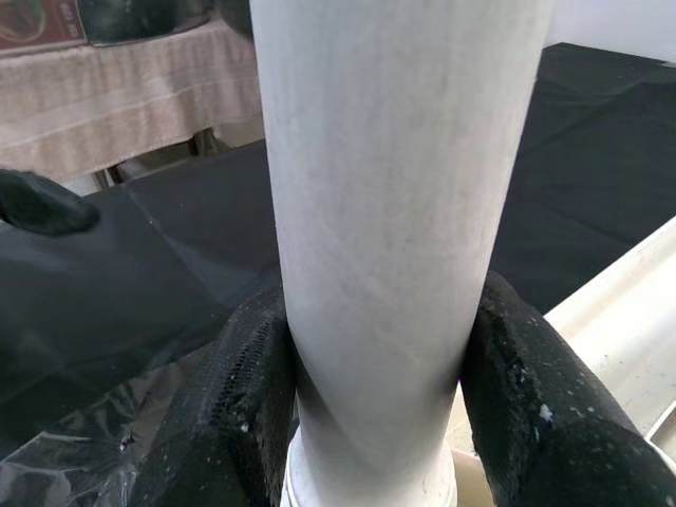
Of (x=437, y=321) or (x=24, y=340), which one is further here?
(x=24, y=340)

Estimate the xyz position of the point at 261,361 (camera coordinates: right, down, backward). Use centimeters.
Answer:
(-1.2, 1.8, -6.5)

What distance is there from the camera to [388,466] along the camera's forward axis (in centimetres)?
8.3

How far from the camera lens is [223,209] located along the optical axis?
37.3 cm

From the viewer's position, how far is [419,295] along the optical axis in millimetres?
60

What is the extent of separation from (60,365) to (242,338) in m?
0.232

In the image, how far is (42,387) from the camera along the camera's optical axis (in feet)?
0.757

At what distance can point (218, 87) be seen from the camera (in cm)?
78.1

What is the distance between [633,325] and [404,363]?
244mm

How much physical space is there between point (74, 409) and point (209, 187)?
9.04 inches

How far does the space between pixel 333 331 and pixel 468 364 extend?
29mm

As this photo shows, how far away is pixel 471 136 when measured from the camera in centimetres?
5.3

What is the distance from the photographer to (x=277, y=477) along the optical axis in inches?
2.65

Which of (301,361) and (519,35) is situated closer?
(519,35)

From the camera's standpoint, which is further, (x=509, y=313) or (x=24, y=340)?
(x=24, y=340)

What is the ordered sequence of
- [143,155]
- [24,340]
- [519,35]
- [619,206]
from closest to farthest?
1. [519,35]
2. [24,340]
3. [619,206]
4. [143,155]

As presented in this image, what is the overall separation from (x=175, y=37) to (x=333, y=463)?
76.2 centimetres

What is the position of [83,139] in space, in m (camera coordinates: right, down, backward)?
(-0.388, -0.166, -0.647)

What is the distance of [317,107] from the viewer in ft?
0.173

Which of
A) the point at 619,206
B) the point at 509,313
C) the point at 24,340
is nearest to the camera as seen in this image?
the point at 509,313

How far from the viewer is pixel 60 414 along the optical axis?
0.216 m

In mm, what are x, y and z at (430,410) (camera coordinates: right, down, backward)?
(17, 29, -77)

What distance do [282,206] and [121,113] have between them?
28.60 inches
